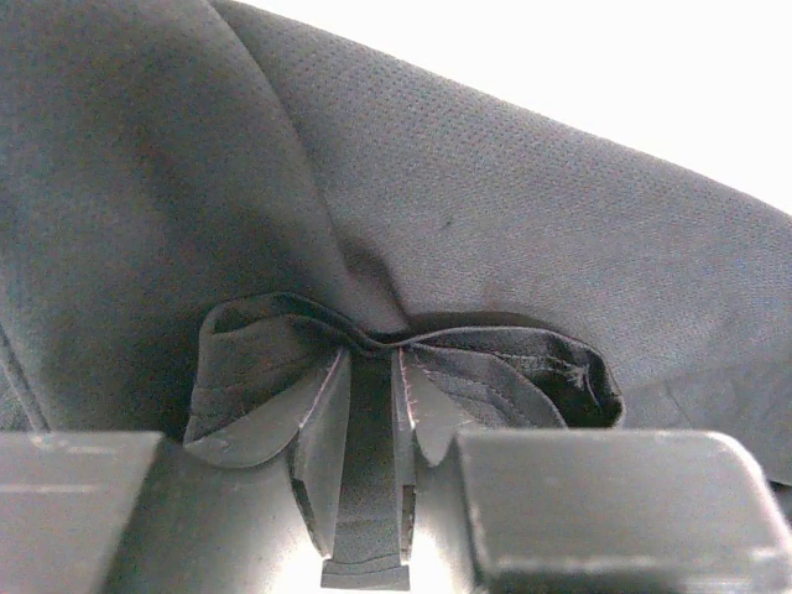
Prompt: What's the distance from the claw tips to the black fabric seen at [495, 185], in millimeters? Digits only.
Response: 63

